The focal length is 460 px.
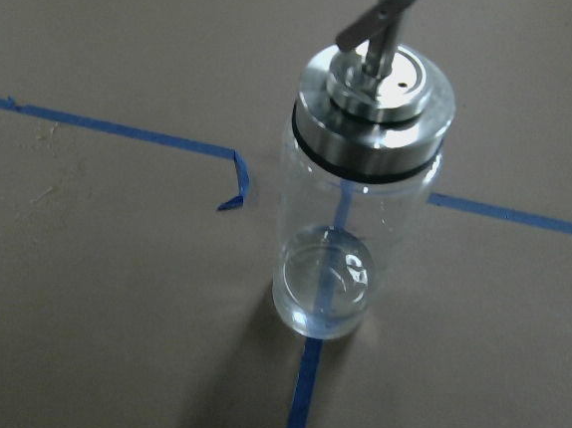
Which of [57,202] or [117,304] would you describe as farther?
[57,202]

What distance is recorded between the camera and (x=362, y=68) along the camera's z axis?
14.6 centimetres

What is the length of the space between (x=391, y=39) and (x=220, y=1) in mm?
351

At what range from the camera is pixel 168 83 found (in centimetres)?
37.5

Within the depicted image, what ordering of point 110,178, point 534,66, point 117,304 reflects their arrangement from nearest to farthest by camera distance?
point 117,304, point 110,178, point 534,66

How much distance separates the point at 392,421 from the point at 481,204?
0.541 feet

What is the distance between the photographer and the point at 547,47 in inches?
16.85

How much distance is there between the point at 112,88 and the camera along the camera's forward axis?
36.9 cm

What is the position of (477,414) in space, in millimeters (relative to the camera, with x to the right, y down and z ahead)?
(105, 110, 254)

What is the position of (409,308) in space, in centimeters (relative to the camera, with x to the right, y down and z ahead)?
(7.5, 5.8, 28.4)

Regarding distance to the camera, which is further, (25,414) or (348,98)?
(25,414)

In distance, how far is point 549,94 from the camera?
39.4 centimetres

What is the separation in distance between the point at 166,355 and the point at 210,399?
0.116ft

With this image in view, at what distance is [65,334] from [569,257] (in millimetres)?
323

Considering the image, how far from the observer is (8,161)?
1.062 ft

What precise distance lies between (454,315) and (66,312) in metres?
0.23

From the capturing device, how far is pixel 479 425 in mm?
251

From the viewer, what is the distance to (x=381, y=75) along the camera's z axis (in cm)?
14.5

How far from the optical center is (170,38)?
404 mm

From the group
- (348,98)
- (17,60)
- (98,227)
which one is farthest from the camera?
(17,60)

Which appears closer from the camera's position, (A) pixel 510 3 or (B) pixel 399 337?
(B) pixel 399 337

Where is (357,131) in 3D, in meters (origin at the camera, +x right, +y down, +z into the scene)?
(0.022, -0.026, 0.146)

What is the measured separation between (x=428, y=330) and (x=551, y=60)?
29.5cm
